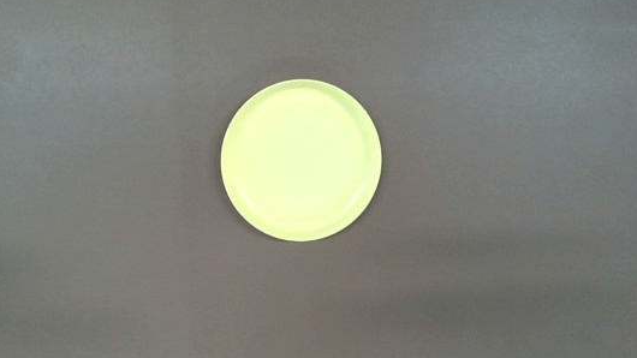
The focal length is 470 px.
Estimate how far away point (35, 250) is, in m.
0.57
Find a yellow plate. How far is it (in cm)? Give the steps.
Pixel: (302, 143)
Opposite edges: (301, 79), (301, 240)
Apparent size = 240 - 79 = 161 px
True size ≈ 18.4 cm
Distance from the camera = focal length × true size / apparent size = 470 × 18.4 / 161 = 53.7 cm
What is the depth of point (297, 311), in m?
0.59
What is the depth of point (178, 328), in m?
0.59
